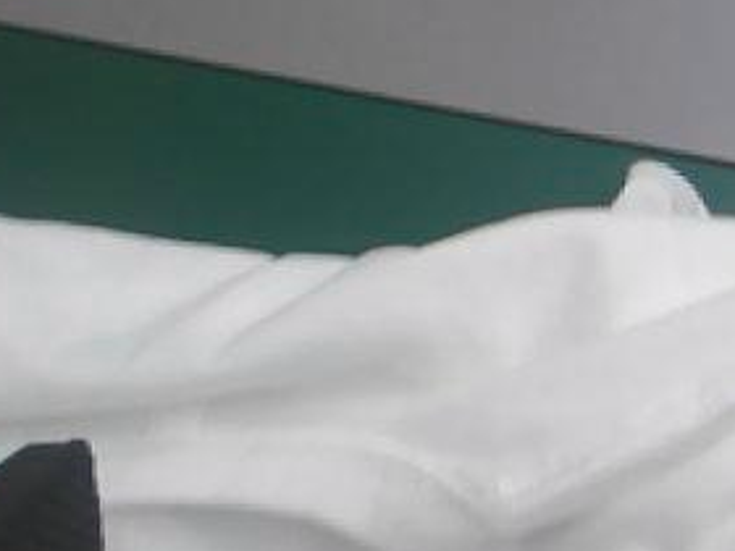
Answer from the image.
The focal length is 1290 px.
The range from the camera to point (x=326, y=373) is 351 millimeters.
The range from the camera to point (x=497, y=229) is 365 millimeters.
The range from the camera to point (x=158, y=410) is 354 millimeters.
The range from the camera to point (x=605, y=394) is 335 millimeters.
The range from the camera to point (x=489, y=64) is 416 millimeters.
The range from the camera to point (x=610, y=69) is 405 millimeters.
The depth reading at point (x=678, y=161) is 385 millimeters.
